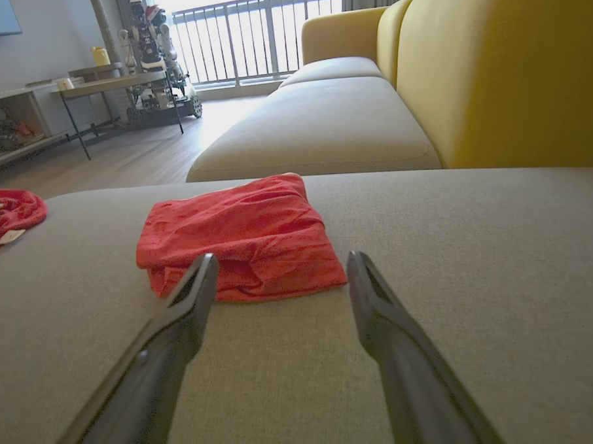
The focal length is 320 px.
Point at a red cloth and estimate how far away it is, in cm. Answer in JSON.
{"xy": [252, 223], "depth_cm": 28.8}
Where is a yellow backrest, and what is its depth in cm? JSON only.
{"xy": [546, 57], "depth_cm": 47.7}
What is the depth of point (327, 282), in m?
0.26
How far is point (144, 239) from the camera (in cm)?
29.0
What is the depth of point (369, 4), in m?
3.14
